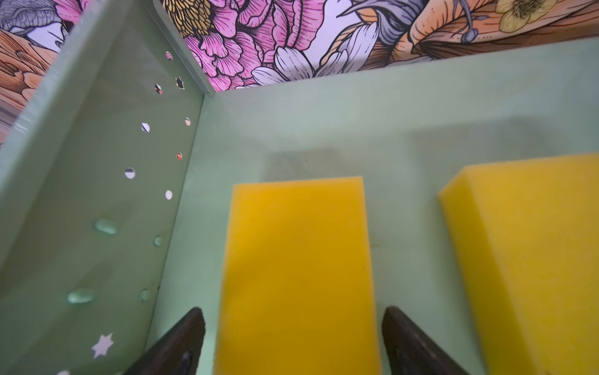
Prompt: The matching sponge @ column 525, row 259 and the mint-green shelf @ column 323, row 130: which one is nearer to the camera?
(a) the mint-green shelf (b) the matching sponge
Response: (b)

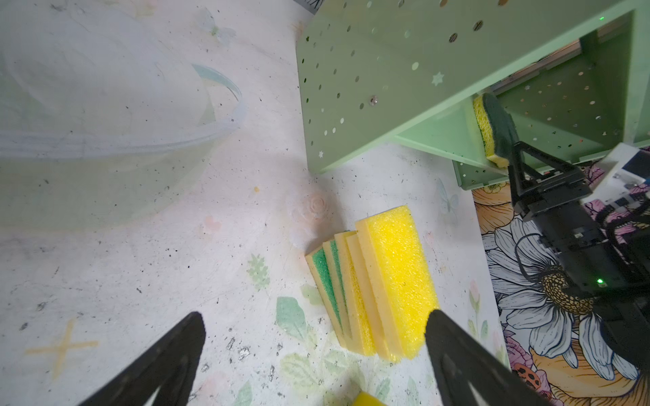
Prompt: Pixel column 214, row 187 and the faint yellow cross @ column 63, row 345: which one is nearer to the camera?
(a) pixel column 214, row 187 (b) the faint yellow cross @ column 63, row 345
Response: (b)

